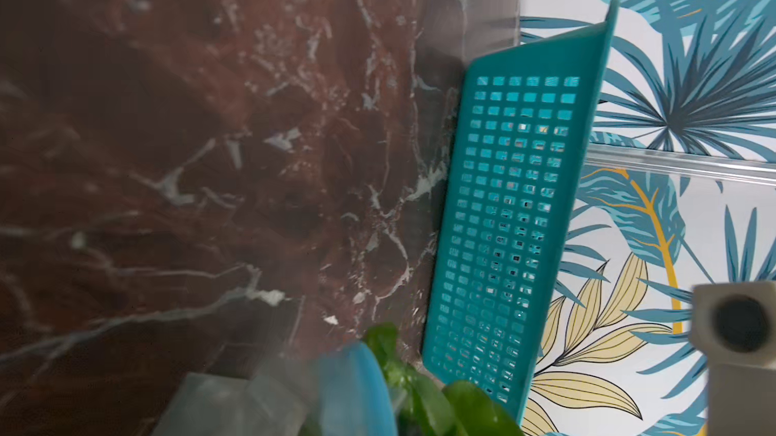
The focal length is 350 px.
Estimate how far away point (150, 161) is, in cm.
8.7
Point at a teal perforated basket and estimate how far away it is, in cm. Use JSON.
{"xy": [531, 87], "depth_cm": 25.7}
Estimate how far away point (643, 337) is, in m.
0.70
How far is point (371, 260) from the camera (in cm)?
21.3
